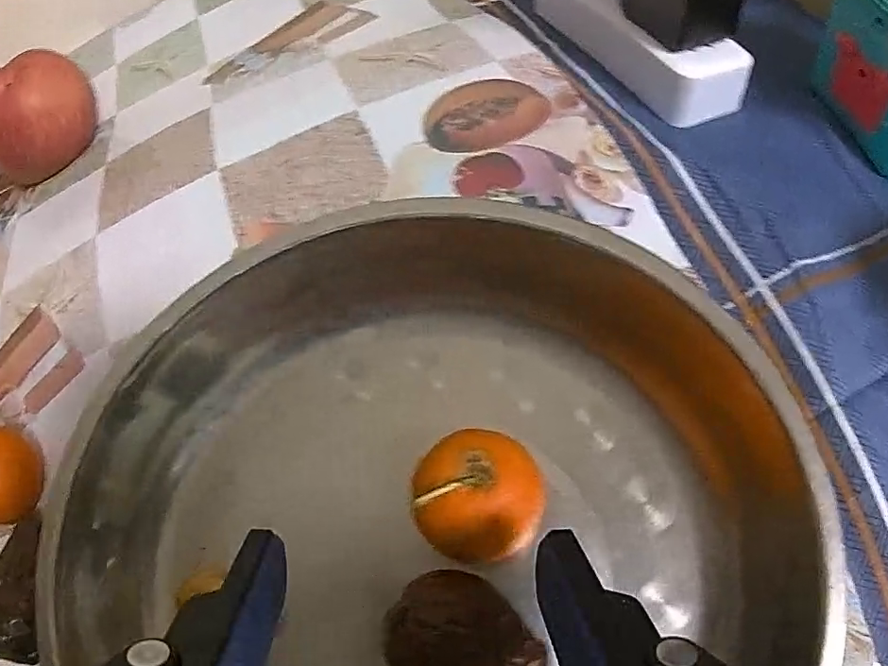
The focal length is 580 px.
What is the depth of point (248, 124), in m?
0.240
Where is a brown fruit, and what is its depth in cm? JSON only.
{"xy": [467, 640], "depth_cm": 13.0}
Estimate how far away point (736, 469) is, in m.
0.145
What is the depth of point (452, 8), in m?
0.268
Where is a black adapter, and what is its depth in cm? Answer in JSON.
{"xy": [665, 2], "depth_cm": 17.5}
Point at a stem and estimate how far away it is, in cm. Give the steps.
Location: (444, 491)
Edges: (412, 503), (472, 477)
Size in pixels = √((472 − 412)² + (503 − 477)²) = 65 px
True size ≈ 1.6 cm
Depth = focal length × true size ÷ size in pixels = 580 × 1.6 ÷ 65 = 14.3 cm
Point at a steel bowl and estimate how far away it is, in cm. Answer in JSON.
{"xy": [769, 427], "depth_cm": 13.4}
